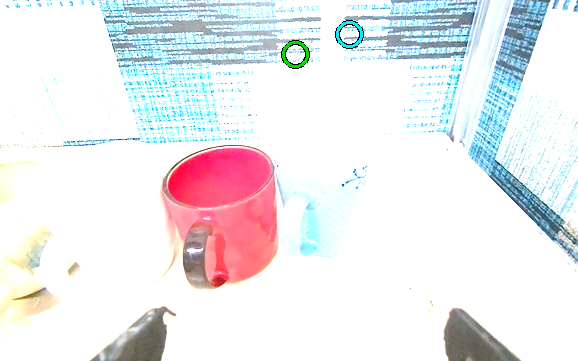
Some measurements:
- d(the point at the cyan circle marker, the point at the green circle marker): 8.8 cm
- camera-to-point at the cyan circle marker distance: 42.5 cm
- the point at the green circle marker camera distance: 44.2 cm
